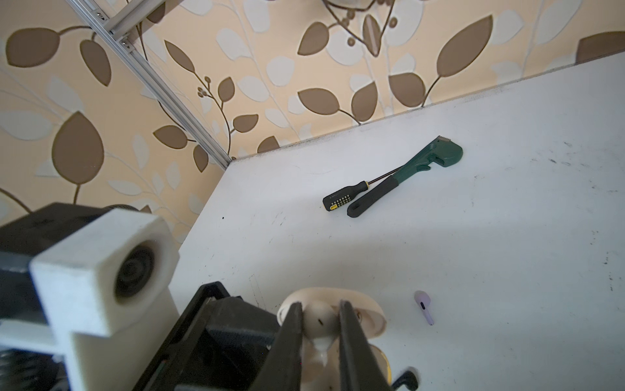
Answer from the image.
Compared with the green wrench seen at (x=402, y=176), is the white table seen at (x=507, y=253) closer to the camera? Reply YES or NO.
YES

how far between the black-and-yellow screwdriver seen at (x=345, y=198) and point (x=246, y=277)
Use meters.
0.239

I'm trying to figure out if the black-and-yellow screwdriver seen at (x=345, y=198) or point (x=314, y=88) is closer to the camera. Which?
black-and-yellow screwdriver seen at (x=345, y=198)

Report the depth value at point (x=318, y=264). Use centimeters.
37.6

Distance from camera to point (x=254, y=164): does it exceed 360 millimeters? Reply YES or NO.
YES

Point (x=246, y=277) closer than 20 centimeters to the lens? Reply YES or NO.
NO

